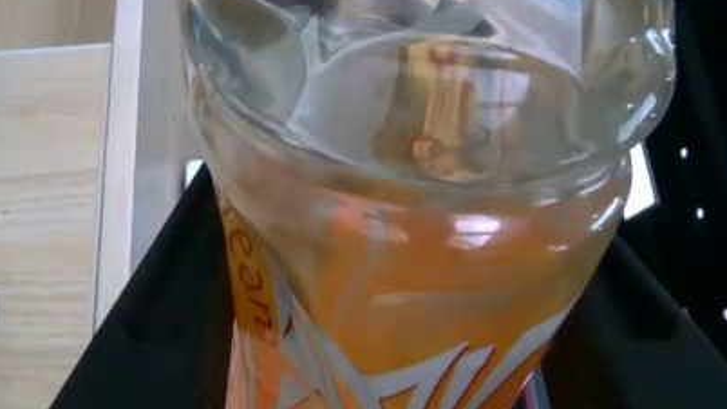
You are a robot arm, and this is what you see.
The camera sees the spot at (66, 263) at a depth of 0.319 metres.
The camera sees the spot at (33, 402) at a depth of 0.298 metres.
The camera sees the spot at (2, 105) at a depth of 0.350 metres.
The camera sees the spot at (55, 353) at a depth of 0.305 metres.
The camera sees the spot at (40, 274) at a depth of 0.318 metres.
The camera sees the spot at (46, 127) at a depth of 0.345 metres.
